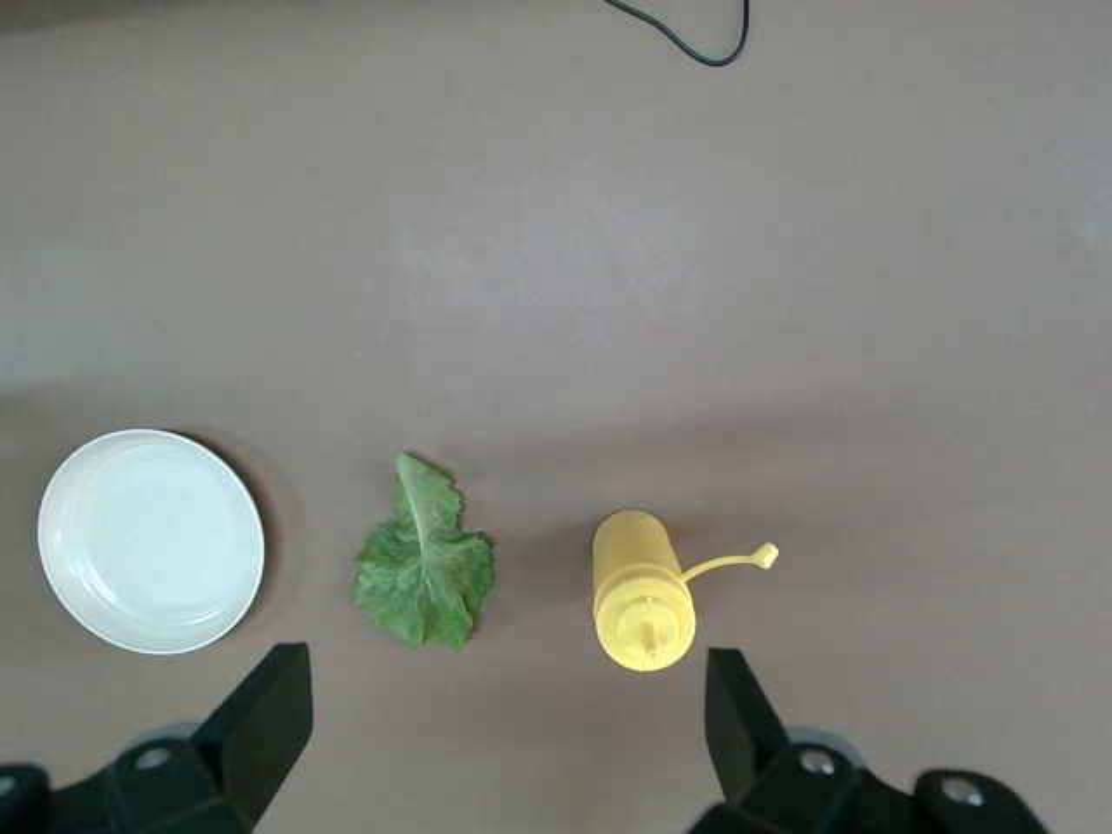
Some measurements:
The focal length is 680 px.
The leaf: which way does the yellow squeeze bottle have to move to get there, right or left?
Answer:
left
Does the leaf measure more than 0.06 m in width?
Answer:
Yes.
